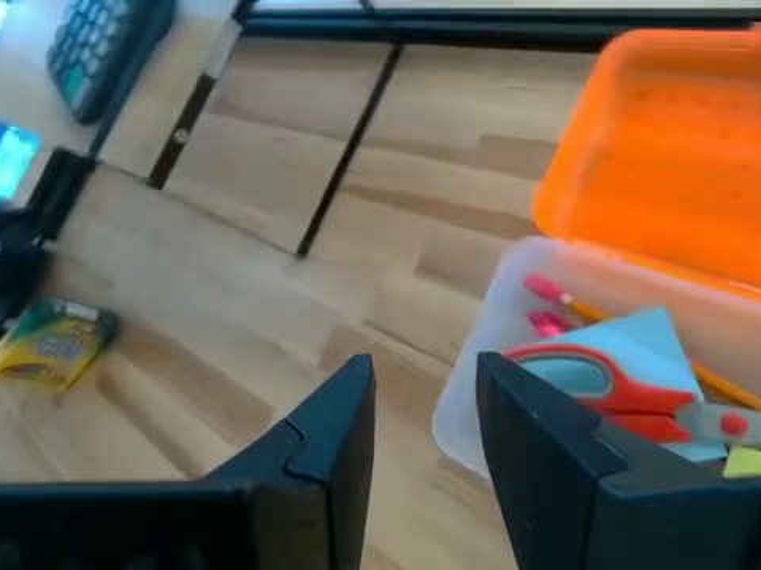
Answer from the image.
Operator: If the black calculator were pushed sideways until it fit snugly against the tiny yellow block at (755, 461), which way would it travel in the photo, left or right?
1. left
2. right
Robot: 2
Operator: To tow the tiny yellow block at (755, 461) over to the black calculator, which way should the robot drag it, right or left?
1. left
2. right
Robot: 1
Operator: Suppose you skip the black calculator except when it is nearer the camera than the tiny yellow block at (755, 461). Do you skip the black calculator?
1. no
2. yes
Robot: 2
